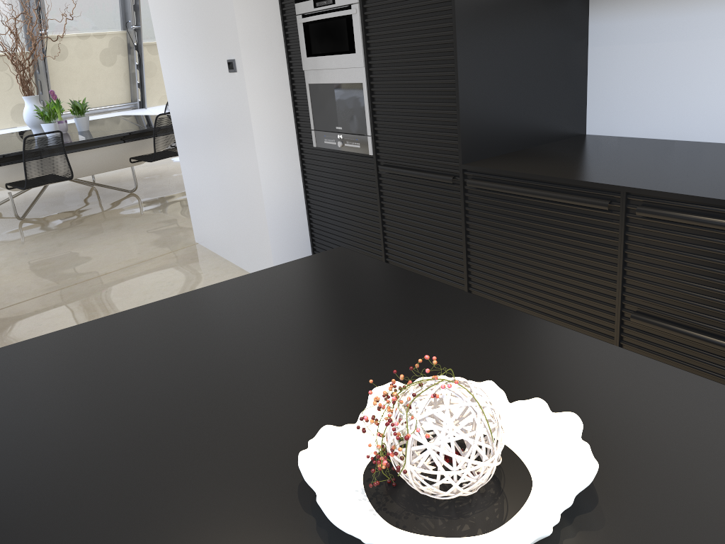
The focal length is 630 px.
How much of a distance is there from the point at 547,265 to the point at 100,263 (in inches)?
141

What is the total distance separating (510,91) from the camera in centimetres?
269

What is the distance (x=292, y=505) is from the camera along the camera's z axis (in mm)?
755

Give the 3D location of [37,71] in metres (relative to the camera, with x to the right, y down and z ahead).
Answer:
(-4.66, -2.87, 9.01)

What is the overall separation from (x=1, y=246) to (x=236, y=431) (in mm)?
5576

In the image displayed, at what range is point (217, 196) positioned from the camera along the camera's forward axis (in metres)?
4.36

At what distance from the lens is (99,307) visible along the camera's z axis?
3896 millimetres

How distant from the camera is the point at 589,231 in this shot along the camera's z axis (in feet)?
7.23

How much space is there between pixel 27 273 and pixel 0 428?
4.22 m

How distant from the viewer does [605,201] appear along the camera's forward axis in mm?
2096

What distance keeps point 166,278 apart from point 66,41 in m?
6.63

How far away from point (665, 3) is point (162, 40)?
3.31 meters

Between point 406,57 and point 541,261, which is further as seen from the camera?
point 406,57

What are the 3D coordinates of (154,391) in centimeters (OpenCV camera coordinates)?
(-35, 20, 105)

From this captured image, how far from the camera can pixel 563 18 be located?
2.77m

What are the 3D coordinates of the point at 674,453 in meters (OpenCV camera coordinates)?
(0.39, 0.22, 0.78)

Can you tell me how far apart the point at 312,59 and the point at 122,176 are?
5.99 m

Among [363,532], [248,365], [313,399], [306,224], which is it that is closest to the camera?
[363,532]

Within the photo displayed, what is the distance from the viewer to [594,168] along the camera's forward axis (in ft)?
7.56

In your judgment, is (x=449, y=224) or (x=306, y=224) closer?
(x=449, y=224)

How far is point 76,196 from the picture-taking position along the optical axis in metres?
7.49

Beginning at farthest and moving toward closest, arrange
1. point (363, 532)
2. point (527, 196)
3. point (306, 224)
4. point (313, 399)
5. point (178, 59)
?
point (178, 59) → point (306, 224) → point (527, 196) → point (313, 399) → point (363, 532)

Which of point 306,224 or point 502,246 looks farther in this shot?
point 306,224
